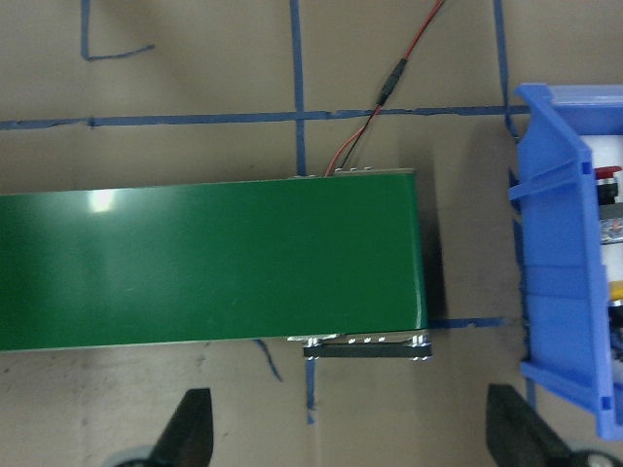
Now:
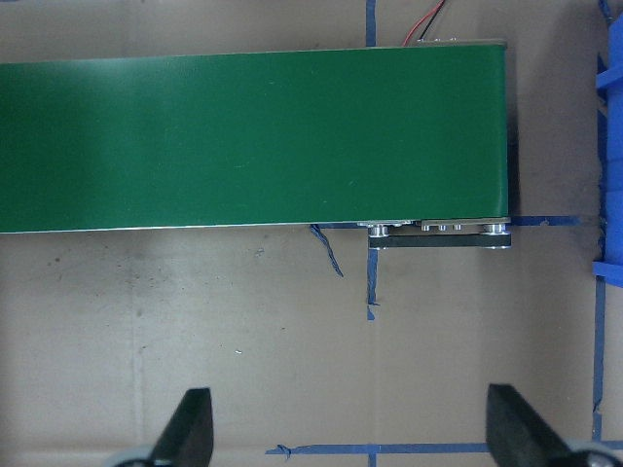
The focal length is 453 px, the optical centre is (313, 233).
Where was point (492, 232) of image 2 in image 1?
[413, 343]
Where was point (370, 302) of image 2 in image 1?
[309, 406]
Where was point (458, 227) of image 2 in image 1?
[381, 339]
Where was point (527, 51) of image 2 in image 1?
[445, 167]
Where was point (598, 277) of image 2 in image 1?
[527, 378]
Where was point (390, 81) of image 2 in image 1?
[314, 206]
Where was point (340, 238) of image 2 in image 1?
[277, 344]
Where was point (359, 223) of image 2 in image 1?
[288, 337]
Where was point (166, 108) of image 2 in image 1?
[109, 234]
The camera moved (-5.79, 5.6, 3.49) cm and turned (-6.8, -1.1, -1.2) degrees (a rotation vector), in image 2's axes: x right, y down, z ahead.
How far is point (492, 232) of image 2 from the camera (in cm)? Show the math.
Same point in image 1: (413, 343)
Lens distortion: small
With the camera's turn undone = (413, 343) rotated by (6.8, 1.1, 1.2) degrees = (418, 290)
Shift in x = 418 − 492 = -74 px
Pixels from centre = 418 − 313 = 105 px
Depth = (focal length × move right − pixels from centre × move ahead) ÷ shift = (453 × (-5.79) − 105 × 3.49) ÷ (-74) = (-2622.87 − 366.45) ÷ (-74) = -2989.32 ÷ (-74) = 40.4 cm
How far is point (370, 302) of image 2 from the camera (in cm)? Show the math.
Same point in image 1: (309, 406)
Lens distortion: small
With the camera's turn undone = (309, 406) rotated by (6.8, 1.1, 1.2) degrees = (315, 347)
Shift in x = 315 − 370 = -55 px
Pixels from centre = 315 − 313 = 2 px
Depth = (focal length × move right − pixels from centre × move ahead) ÷ shift = (453 × (-5.79) − 2 × 3.49) ÷ (-55) = (-2622.87 − 6.98) ÷ (-55) = -2629.85 ÷ (-55) = 47.8 cm
